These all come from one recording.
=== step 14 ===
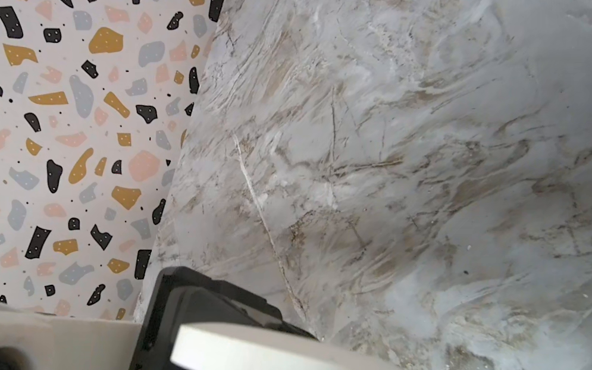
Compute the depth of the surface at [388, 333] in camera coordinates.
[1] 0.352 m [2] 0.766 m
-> 1
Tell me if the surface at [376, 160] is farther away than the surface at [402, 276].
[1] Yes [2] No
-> 1
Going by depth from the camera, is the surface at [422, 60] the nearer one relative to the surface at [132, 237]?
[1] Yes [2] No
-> 1
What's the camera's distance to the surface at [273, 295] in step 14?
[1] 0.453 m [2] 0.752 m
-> 1
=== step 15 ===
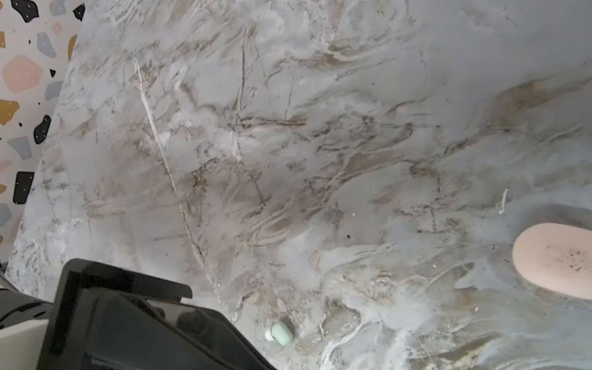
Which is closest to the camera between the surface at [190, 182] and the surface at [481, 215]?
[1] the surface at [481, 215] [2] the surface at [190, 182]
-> 1
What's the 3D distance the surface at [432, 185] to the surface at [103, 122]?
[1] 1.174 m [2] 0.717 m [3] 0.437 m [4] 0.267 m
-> 3
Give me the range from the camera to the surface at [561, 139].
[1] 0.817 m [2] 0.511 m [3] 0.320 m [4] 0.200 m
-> 3
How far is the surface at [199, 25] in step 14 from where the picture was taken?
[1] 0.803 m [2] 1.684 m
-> 1
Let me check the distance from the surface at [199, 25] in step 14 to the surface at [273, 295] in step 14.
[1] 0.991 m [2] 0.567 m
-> 2
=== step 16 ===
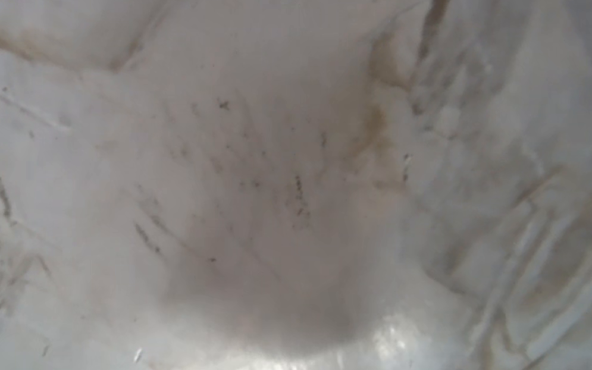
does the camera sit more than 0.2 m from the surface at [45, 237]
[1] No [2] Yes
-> 1
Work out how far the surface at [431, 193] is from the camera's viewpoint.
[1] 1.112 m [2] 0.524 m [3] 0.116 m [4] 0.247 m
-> 3
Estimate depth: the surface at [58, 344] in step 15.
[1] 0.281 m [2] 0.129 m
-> 2
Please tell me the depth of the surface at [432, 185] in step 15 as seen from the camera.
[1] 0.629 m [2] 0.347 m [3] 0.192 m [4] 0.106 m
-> 2
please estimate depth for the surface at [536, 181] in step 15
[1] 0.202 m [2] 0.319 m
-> 2
